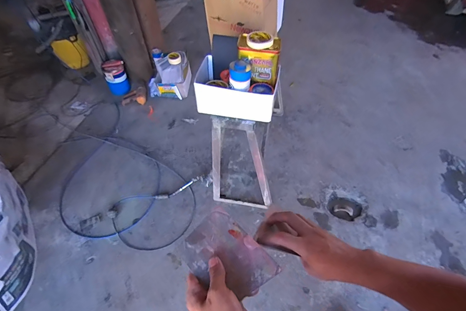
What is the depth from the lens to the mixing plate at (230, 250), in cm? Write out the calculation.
Edges: (193, 229), (258, 291)
True size across the view ~ 13.3 cm
Size in pixels = sqrt((258 - 193)**2 + (291 - 229)**2) = 90 px
Focal length ~ 270 px
Distance from the camera = focal length * true size / size in pixels = 270 * 13.3 / 90 = 39.9 cm
